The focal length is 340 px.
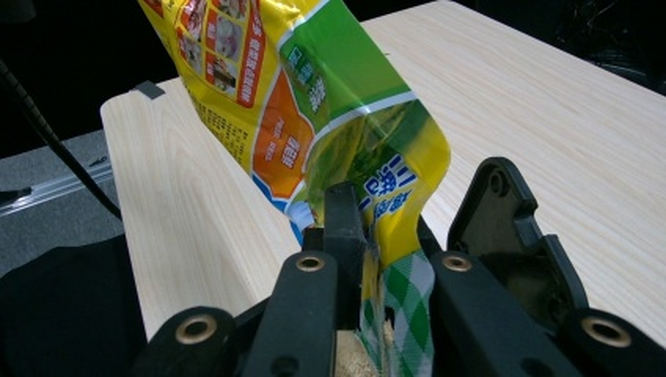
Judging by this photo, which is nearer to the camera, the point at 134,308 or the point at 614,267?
the point at 614,267

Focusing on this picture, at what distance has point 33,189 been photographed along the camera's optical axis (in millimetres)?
1176

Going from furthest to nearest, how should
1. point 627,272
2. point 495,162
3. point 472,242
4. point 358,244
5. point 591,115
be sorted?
point 591,115 → point 627,272 → point 472,242 → point 495,162 → point 358,244

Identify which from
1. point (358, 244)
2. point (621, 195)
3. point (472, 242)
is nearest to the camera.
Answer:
point (358, 244)

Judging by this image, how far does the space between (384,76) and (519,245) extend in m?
0.059

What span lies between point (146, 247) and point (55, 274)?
5.84 inches

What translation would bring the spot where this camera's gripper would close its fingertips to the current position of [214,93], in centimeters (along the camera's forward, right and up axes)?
(3.3, -5.9, 4.7)

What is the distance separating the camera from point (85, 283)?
351mm

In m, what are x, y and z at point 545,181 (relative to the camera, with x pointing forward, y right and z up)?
(0.327, 0.205, 0.007)

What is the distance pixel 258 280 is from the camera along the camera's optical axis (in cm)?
27.0

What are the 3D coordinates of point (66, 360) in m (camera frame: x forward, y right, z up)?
(0.302, -0.237, -0.154)

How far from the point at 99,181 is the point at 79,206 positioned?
102 millimetres

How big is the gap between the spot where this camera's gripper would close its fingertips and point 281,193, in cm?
5.7

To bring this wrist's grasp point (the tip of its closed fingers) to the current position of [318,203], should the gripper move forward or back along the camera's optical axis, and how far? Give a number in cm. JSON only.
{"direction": "forward", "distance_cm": 1.9}

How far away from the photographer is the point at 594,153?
1.146 feet

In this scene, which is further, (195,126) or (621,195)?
(195,126)

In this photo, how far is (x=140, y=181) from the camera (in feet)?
1.137

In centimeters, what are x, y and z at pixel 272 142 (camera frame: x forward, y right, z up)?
(14.0, -2.5, 1.9)

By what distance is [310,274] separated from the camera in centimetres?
6.7

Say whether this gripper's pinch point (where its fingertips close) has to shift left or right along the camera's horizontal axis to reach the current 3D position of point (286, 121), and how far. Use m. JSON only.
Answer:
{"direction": "left", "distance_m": 0.025}

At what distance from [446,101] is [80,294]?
45.3cm

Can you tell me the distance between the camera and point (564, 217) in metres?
0.299

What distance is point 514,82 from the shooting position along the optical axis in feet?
1.438

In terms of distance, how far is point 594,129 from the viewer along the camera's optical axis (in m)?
0.373

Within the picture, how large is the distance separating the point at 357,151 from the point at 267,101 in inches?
1.89

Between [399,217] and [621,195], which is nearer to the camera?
[399,217]

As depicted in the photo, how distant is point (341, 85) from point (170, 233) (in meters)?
0.271
